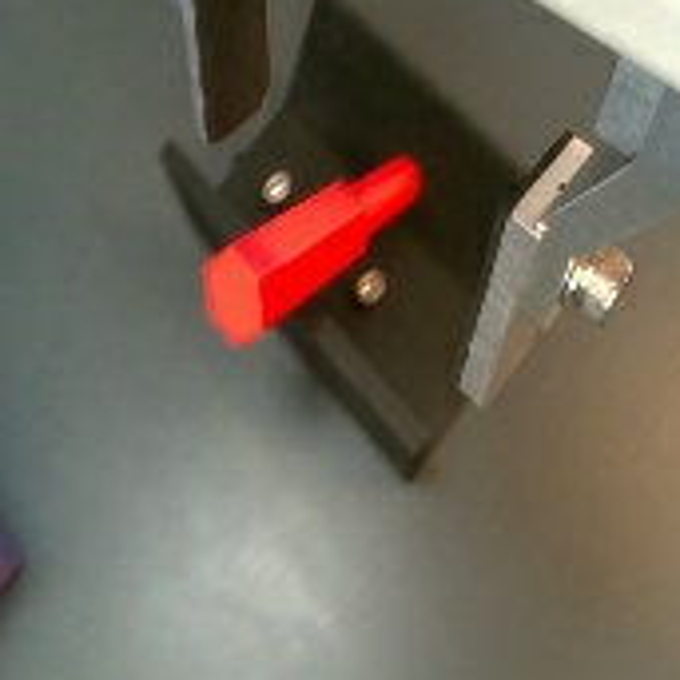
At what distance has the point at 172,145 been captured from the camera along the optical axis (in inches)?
8.65

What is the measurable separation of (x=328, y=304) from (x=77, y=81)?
15.0 cm

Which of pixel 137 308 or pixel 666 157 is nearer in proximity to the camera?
pixel 666 157

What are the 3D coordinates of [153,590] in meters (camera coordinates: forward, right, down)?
(0.230, -0.071, 0.071)

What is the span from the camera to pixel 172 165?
218mm

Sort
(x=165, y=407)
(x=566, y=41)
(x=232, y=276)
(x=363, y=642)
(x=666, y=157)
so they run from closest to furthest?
(x=666, y=157)
(x=232, y=276)
(x=363, y=642)
(x=165, y=407)
(x=566, y=41)

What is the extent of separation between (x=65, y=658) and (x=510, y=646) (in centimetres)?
16.3

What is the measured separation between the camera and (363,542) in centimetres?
23.1

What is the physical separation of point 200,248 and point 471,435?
0.125 meters

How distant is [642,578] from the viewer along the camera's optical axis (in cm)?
22.4

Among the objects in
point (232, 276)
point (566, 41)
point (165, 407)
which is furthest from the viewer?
point (566, 41)

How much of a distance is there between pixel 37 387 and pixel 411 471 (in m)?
0.156

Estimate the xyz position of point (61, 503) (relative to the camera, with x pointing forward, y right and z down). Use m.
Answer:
(0.240, -0.110, 0.049)

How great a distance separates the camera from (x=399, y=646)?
0.222 m

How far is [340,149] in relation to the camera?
26.0 centimetres

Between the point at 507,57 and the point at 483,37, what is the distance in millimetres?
13

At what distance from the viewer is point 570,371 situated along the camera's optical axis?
9.57 inches

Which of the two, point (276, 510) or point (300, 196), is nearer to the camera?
point (276, 510)

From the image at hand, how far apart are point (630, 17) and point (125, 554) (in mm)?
219

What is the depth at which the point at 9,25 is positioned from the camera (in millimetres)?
299

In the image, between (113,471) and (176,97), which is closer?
(113,471)

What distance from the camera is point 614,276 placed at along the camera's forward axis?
0.382 feet

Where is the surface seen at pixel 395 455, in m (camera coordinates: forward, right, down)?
(0.217, 0.019, 0.030)
